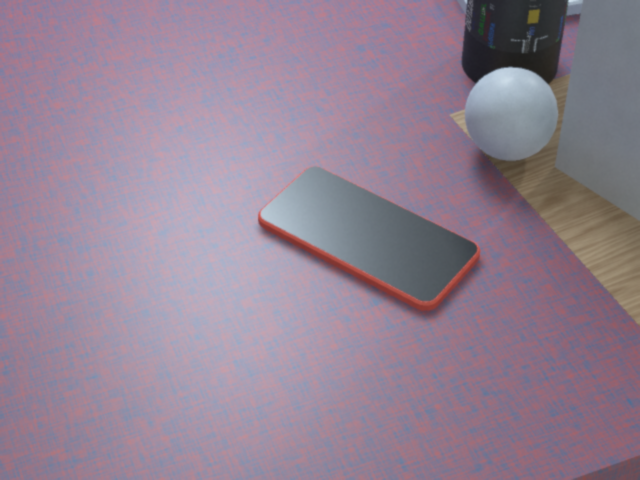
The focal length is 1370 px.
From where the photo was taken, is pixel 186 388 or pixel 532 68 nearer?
pixel 186 388

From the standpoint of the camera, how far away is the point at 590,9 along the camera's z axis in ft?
2.941

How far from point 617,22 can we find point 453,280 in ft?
0.649

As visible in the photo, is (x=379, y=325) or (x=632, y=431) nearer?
(x=632, y=431)

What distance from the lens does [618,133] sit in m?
0.934

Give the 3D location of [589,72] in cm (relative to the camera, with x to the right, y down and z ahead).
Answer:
(18.2, -11.3, 92.6)

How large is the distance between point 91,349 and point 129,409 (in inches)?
2.21

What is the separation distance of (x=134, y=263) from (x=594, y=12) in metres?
0.348

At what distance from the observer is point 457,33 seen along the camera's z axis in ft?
3.659

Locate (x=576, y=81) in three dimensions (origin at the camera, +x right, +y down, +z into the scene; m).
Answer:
(0.176, -0.109, 0.940)

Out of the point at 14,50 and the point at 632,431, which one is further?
the point at 14,50

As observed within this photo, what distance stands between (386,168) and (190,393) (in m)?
0.245

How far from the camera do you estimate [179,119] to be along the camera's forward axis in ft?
3.402

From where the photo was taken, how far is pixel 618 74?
906 millimetres

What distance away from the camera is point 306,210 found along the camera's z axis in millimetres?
955

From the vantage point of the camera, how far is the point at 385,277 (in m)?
0.910

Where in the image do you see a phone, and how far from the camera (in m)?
[370, 237], 0.937 m

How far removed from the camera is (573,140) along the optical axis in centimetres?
97.1
